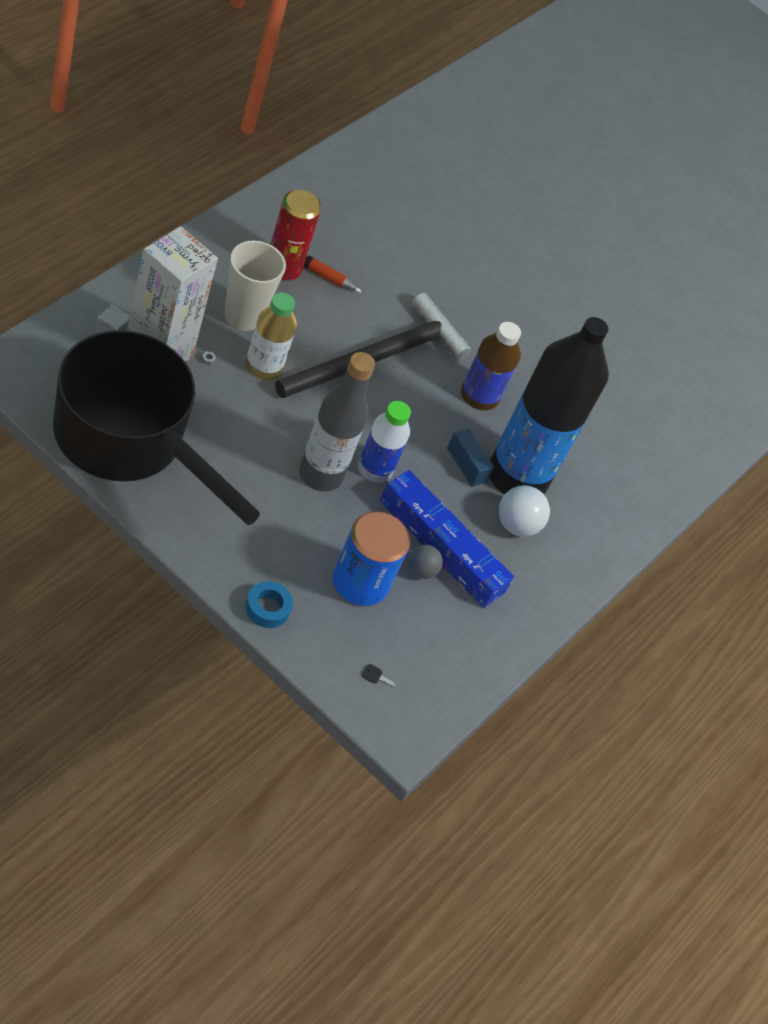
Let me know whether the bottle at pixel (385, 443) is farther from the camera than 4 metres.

nope

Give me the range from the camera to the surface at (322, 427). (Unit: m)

approximately 2.23 metres

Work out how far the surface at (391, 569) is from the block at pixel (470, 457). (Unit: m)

approximately 0.26 metres

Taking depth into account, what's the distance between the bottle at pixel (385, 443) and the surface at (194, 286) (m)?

approximately 0.31 metres

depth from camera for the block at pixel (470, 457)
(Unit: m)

approximately 2.37 metres

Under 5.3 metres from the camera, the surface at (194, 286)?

yep

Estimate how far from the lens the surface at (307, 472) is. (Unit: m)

approximately 2.31 metres

